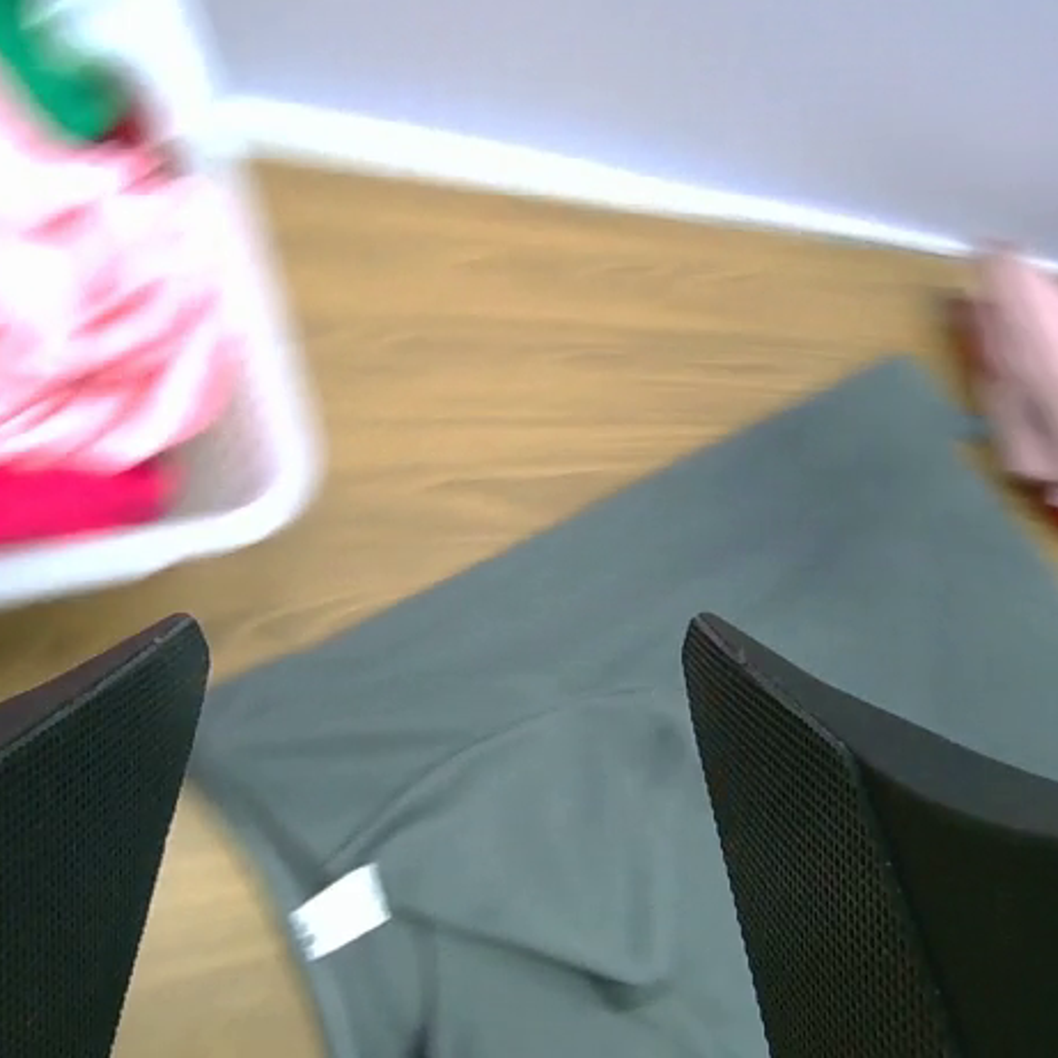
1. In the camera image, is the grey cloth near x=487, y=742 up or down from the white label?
up
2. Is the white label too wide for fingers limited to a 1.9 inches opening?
no
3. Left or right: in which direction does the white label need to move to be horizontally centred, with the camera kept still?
right
